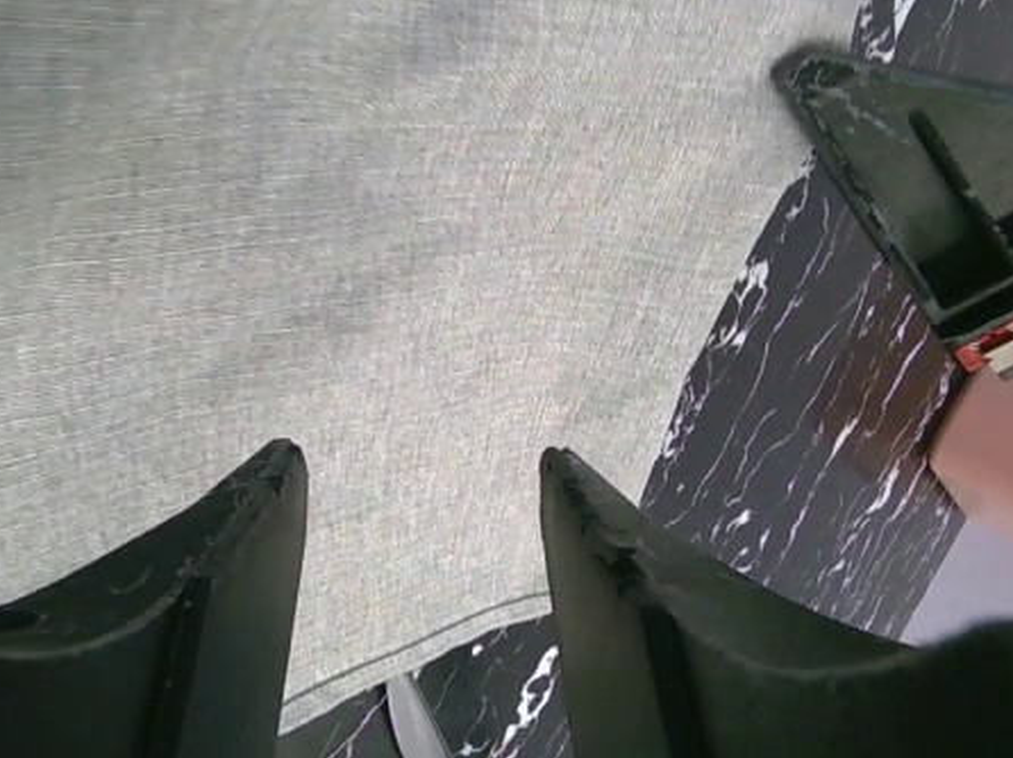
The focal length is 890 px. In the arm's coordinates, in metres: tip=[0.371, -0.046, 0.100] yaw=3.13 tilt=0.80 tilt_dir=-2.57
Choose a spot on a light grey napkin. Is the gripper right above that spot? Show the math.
Light grey napkin: at (212, 137)
Spot straight below the gripper: (188, 302)
Gap right in the picture ~ 0.007 m
Gap up in the picture ~ 0.040 m
Picture right, in the arm's axes = (cos(yaw), sin(yaw)) = (cos(3.13), sin(3.13)) = (-1.000, 0.012)
Picture up, in the arm's axes = (-sin(yaw), cos(yaw)) = (-0.012, -1.000)
Move = gap right * picture right + gap up * picture up = 0.007 * (-1.000, 0.012) + 0.040 * (-0.012, -1.000) = (-0.007, -0.040) m
Target = tip + move = (0.371, -0.046) + (-0.007, -0.040) = (0.364, -0.086) m
Distance to move = sqrt((-0.007)**2 + (-0.040)**2) = 0.041 m
Lined up (within 0.02 m)? 0.041 >= 0.02, so no
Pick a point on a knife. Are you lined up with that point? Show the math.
Knife: at (419, 738)
Spot straight below the gripper: (188, 302)
Gap right in the picture ~ 0.073 m
Gap up in the picture ~ -0.206 m
Picture right, in the arm's axes = (cos(yaw), sin(yaw)) = (cos(3.13), sin(3.13)) = (-1.000, 0.012)
Picture up, in the arm's axes = (-sin(yaw), cos(yaw)) = (-0.012, -1.000)
Move = gap right * picture right + gap up * picture up = 0.073 * (-1.000, 0.012) + (-0.206) * (-0.012, -1.000) = (-0.071, 0.207) m
Target = tip + move = (0.371, -0.046) + (-0.071, 0.207) = (0.300, 0.161) m
Distance to move = sqrt((-0.071)**2 + 0.207**2) = 0.219 m
Lined up (within 0.02 m)? 0.219 >= 0.02, so no
